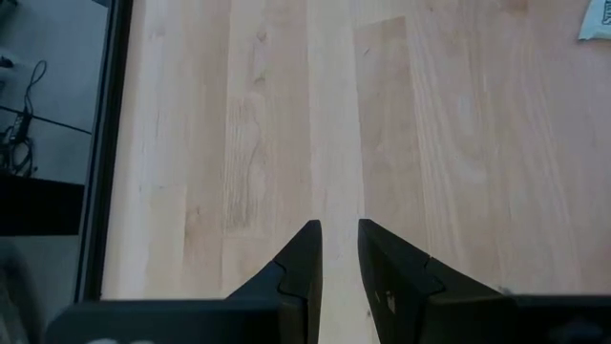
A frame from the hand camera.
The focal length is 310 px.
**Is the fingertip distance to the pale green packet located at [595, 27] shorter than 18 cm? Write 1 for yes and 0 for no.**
0

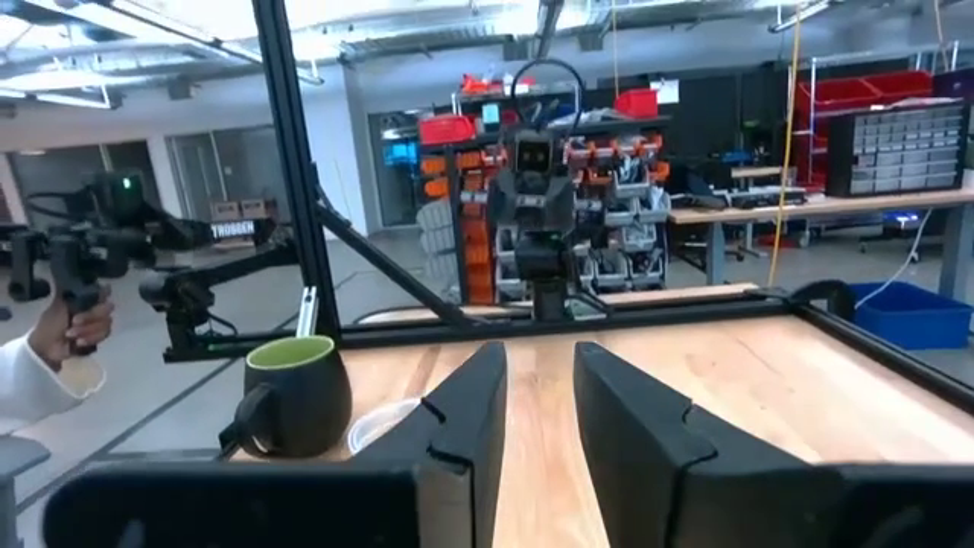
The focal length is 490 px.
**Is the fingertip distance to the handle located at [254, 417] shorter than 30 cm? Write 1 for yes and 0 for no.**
0

